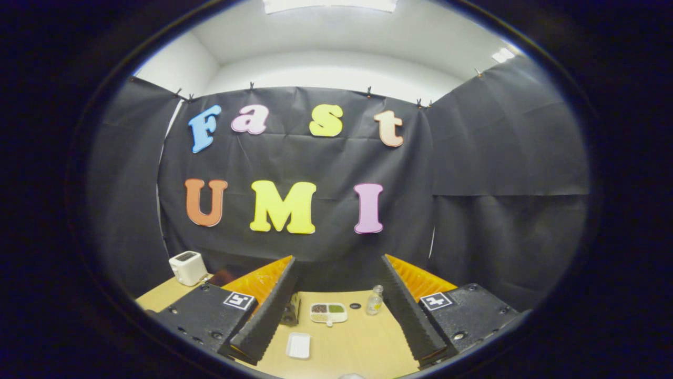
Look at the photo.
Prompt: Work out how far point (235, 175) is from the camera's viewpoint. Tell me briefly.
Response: Approximately 80.6 cm.

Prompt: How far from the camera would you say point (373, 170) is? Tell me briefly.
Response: About 90.8 cm.

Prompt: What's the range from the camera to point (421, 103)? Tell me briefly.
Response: It's roughly 95.1 cm from the lens.

